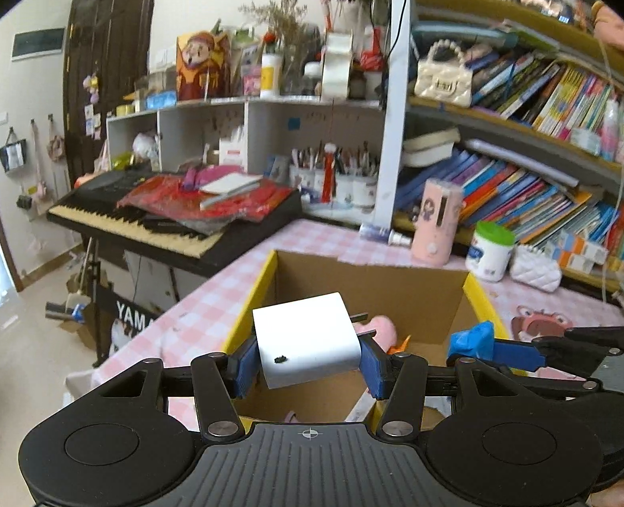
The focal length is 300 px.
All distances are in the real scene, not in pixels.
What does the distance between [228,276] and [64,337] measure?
1479 mm

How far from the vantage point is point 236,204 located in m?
0.643

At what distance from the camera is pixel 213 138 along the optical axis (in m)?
1.114

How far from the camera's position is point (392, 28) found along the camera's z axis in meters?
0.482

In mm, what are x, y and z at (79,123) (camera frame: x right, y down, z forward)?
(-1650, -956, 1490)

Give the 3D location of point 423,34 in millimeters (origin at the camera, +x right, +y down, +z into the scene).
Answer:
(248, -496, 502)

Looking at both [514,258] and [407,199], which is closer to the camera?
[514,258]

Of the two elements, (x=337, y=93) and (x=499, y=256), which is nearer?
(x=499, y=256)

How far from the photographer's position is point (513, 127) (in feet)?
1.646

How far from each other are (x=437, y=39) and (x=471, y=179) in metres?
0.350

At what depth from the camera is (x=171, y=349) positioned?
13.30 inches

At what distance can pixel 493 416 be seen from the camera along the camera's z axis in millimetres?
55

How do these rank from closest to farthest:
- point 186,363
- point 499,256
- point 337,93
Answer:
point 186,363 → point 499,256 → point 337,93

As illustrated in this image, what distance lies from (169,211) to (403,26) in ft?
2.142

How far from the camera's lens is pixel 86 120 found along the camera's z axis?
1443 mm

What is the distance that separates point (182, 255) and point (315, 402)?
1.320 feet

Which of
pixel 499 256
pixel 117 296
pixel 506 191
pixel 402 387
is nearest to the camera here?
pixel 402 387

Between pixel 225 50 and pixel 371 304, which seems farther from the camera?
pixel 225 50

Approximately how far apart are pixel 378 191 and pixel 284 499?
2.187 ft

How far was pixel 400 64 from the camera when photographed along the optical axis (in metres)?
0.519

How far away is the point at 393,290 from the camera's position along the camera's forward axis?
0.341m

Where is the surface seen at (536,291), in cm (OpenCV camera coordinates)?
(49.0, 7.6, 51.1)

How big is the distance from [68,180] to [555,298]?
2899 millimetres
